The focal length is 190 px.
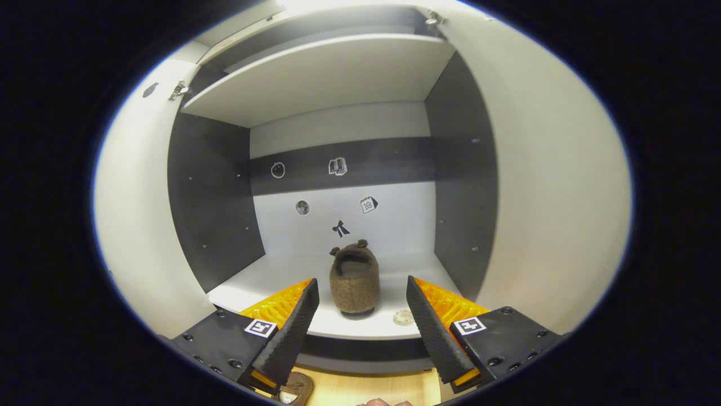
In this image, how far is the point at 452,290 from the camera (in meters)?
0.266

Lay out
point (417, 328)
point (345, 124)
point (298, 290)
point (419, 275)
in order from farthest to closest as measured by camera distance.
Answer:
point (345, 124) > point (419, 275) > point (417, 328) > point (298, 290)

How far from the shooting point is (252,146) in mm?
432

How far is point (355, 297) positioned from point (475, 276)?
17.1 cm

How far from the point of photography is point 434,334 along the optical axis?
0.223 ft

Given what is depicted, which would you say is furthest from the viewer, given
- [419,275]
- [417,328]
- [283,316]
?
[419,275]

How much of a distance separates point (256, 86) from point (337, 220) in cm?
39.4

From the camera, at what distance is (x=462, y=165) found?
0.786 ft

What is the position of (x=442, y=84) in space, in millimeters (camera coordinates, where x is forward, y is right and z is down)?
(226, 146, -251)

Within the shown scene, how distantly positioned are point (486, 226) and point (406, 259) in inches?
10.85

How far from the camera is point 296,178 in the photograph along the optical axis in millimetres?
437

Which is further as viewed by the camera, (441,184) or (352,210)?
(352,210)

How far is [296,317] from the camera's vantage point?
3.25 inches

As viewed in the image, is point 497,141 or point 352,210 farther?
point 352,210

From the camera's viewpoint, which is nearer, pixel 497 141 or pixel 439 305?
pixel 439 305

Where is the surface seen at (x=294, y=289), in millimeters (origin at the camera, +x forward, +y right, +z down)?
(116, -51, 71)

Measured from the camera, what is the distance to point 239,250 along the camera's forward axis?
14.98 inches

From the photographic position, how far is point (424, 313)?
0.089m

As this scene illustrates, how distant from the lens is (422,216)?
0.423m

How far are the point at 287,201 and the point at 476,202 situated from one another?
0.428 m

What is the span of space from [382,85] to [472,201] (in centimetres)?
31.0

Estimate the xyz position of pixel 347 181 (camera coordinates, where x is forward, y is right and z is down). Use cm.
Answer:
(42.6, -3.4, -7.0)

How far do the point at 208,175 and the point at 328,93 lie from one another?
337 mm
